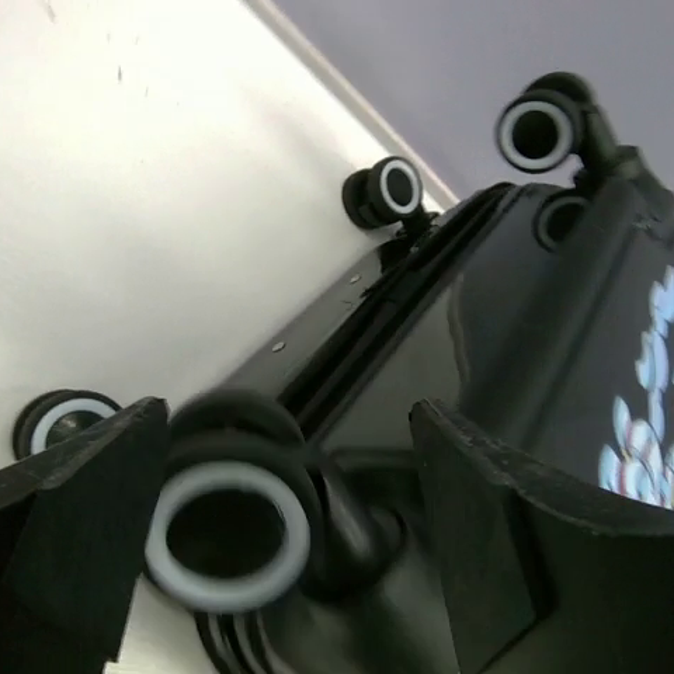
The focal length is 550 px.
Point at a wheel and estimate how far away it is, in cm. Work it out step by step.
Location: (541, 125)
Opposite edges: (511, 103), (566, 157)
Size in the image = √((566 − 511)² + (157 − 103)²) = 77 px
Physical size ≈ 4.6 cm
Depth = focal length × physical size / size in the image = 550 × 4.6 / 77 = 32.9 cm
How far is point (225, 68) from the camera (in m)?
0.423
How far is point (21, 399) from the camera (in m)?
0.303
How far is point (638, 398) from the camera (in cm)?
28.3
